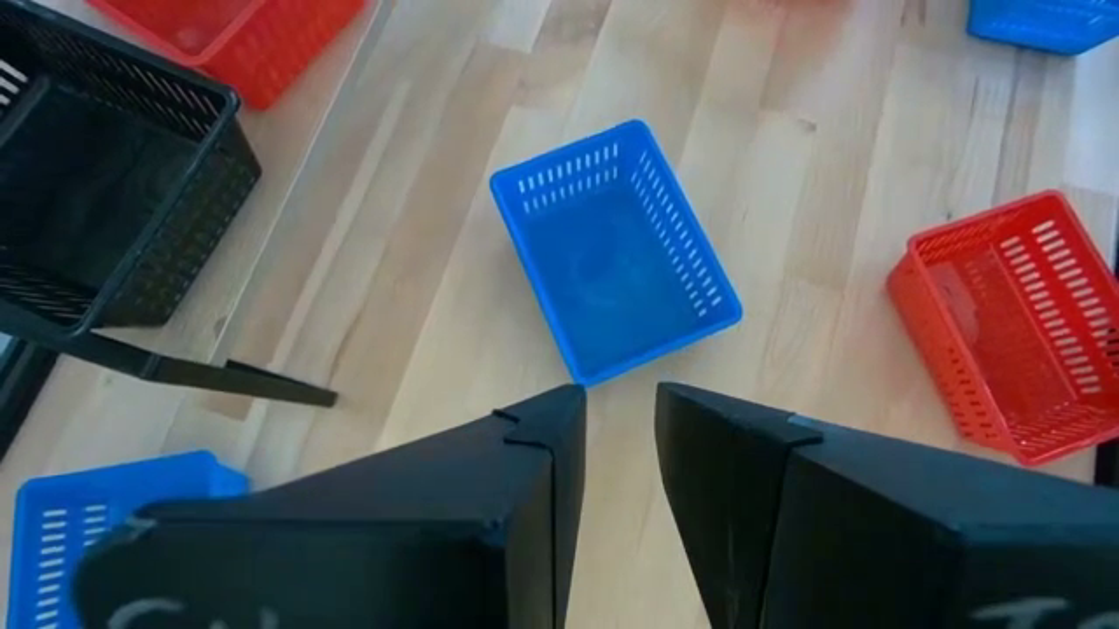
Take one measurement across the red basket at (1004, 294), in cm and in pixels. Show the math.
Real span ≈ 15.6 cm
Edges: (968, 219), (1081, 446)
Span in the image = √((1081 - 968)² + (446 - 219)²) = 254 px
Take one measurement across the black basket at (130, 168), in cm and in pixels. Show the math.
Real span ≈ 11.0 cm
Edges: (130, 46), (130, 325)
Span in the image = 325 - 46 = 279 px
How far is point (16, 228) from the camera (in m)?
0.272
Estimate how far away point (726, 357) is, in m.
0.414
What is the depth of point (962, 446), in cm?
39.9
